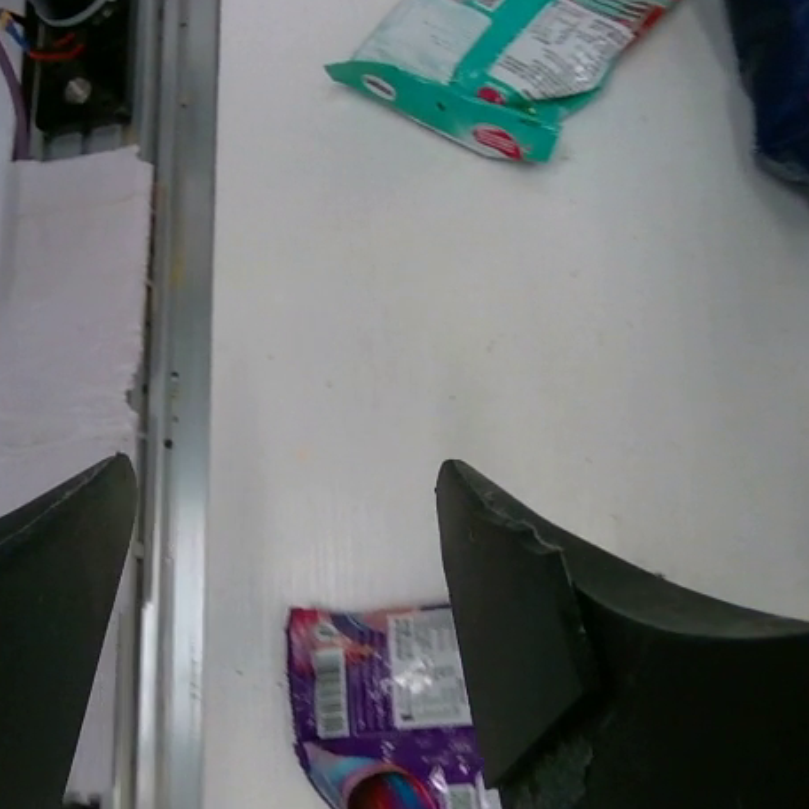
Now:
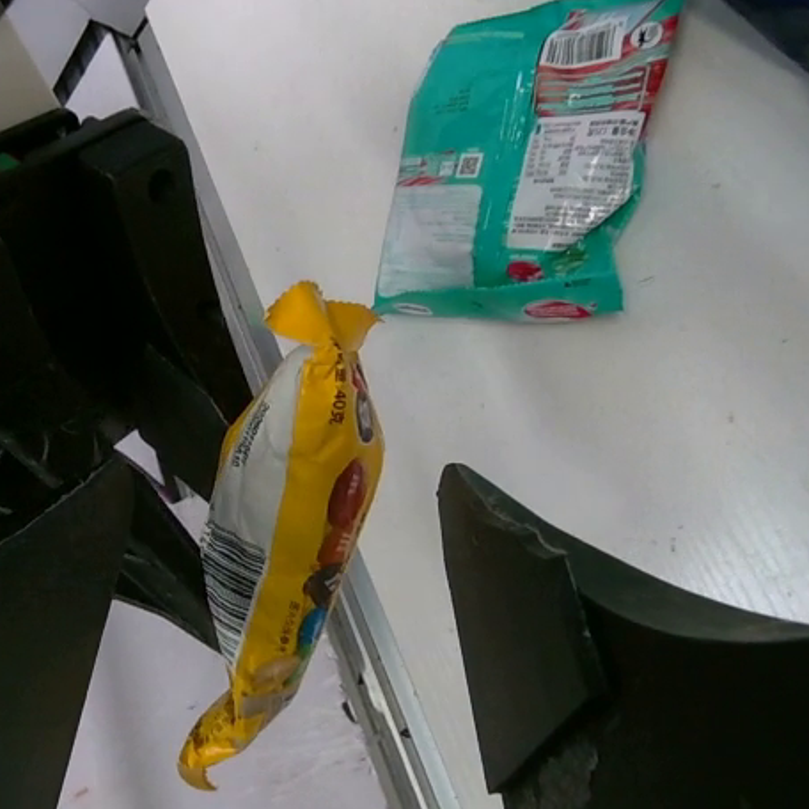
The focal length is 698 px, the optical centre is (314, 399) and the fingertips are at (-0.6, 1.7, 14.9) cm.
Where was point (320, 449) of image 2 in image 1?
out of view
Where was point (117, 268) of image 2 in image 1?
out of view
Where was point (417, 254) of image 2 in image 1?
[407, 44]
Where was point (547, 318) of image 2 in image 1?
[484, 146]
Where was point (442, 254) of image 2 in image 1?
[430, 54]
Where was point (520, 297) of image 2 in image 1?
[478, 115]
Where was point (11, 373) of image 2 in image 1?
out of view
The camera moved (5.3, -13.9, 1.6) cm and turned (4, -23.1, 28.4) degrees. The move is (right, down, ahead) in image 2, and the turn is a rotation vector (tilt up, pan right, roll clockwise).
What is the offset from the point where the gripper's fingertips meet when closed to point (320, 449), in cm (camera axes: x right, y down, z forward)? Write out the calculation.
In image 1: out of view, so can't triangulate
Depth by eye ~ 14.3 cm
Right of the camera = (x - centre x) * depth / focal length = (320 - 314) * 14.3 / 698 = 0.1 cm
Down from the camera = (y - centre y) * depth / focal length = (449 - 399) * 14.3 / 698 = 1.0 cm
Offset = (right, down, depth) - fingertips = (0.1, 1.0, 14.3) - (-0.6, 1.7, 14.9) = (0.7, -0.7, -0.6) cm
Between the fingers? yes
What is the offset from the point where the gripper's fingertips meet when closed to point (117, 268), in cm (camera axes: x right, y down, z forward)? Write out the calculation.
In image 1: out of view, so can't triangulate
Depth by eye ~ 16.1 cm
Right of the camera = (x - centre x) * depth / focal length = (117 - 314) * 16.1 / 698 = -4.5 cm
Down from the camera = (y - centre y) * depth / focal length = (268 - 399) * 16.1 / 698 = -3.0 cm
Offset = (right, down, depth) - fingertips = (-4.5, -3.0, 16.1) - (-0.6, 1.7, 14.9) = (-3.9, -4.7, 1.2) cm
Between the fingers? no
